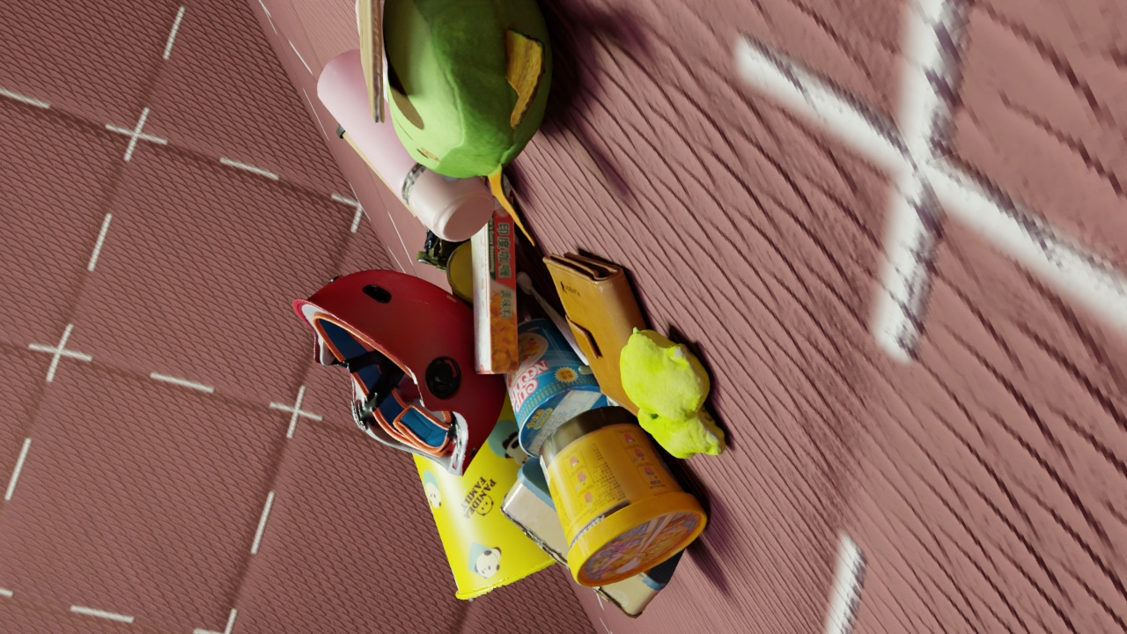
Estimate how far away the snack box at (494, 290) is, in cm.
73.7
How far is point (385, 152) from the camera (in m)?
0.67
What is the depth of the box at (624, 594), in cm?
76.5
